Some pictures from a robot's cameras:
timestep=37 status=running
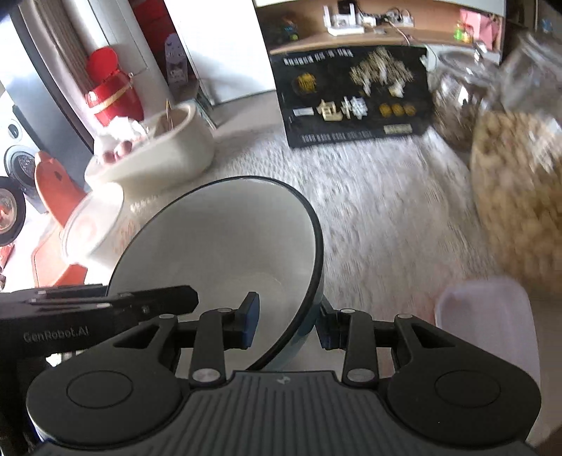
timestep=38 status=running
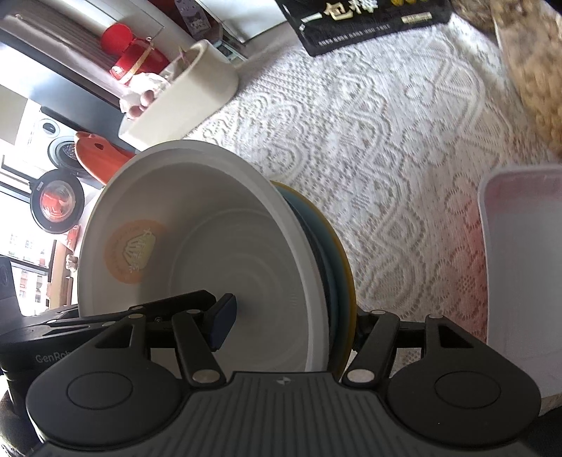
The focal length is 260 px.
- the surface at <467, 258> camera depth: 0.180 meters.
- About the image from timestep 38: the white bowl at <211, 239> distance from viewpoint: 0.145 meters.
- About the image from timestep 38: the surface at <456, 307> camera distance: 0.175 meters.
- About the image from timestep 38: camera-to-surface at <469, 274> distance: 0.175 meters.
